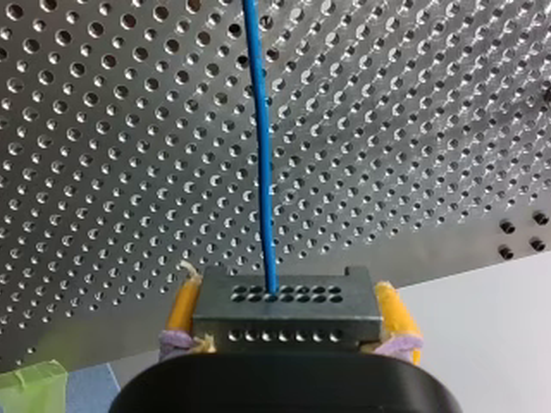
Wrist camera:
Between point (458, 269) and point (209, 23), what's closest to the camera?
Answer:
Point (209, 23) is closest.
How much distance separates the camera from point (64, 49)? (in cm)
Answer:
I'd estimate 32.0 cm.
Point (68, 228) — depth? (in cm)
Answer:
38.9 cm, roughly.
Of point (312, 49) and point (243, 221), which one is farther from the camera?
Answer:
Point (243, 221) lies farther out.
